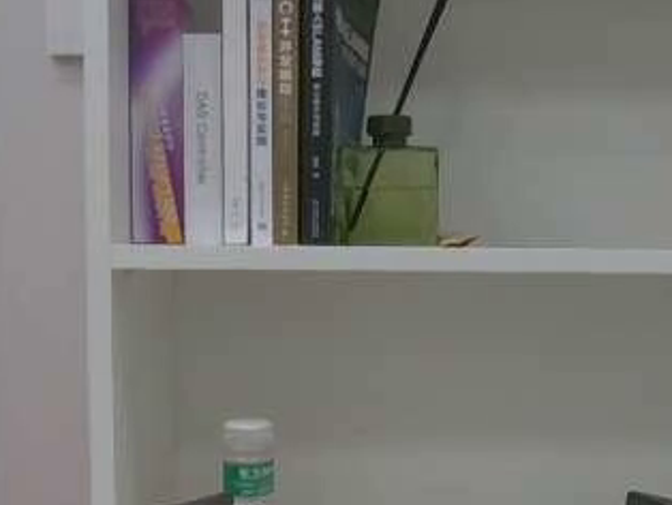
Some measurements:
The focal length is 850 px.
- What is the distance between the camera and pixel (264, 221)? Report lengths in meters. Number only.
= 0.69
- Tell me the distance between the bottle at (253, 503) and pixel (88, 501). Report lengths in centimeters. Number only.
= 31
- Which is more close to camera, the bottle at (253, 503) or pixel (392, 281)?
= bottle at (253, 503)
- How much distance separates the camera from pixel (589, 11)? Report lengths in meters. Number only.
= 0.87
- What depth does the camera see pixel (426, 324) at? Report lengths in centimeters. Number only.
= 88
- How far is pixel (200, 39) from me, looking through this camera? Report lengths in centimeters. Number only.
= 69
